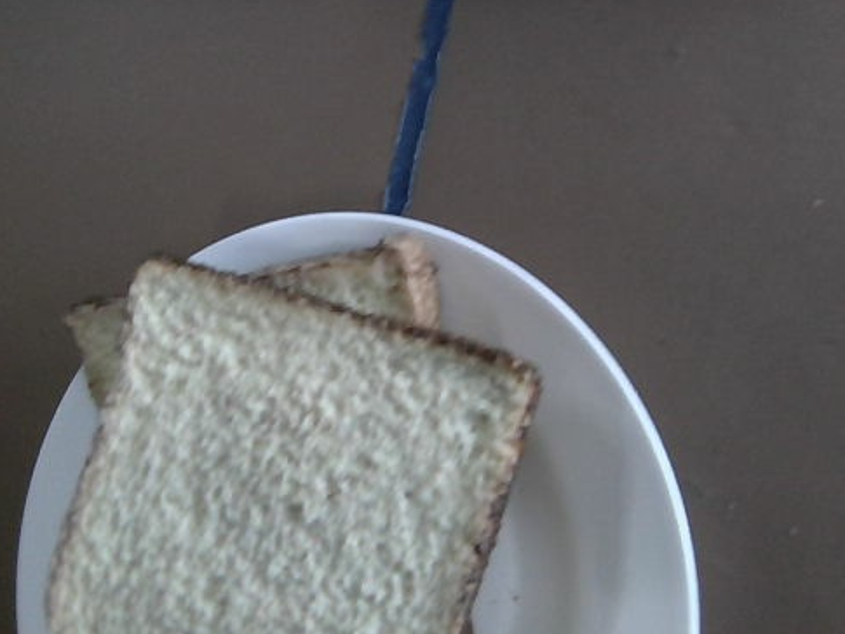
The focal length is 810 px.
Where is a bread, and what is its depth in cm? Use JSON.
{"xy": [291, 497], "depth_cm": 20.5}
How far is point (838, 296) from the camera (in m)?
0.214
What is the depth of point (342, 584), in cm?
20.0
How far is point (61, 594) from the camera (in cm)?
22.3
